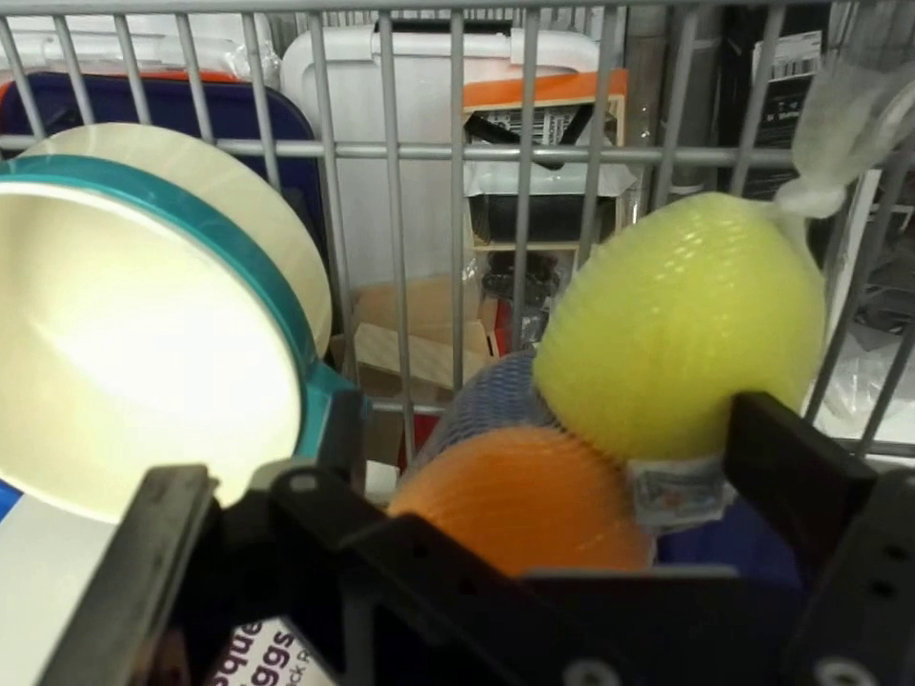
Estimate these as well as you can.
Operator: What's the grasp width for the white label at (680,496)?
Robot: 15 millimetres
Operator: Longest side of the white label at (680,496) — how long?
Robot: 22 millimetres
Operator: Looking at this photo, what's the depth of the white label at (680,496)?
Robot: 162 millimetres
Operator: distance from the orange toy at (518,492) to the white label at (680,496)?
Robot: 40 millimetres
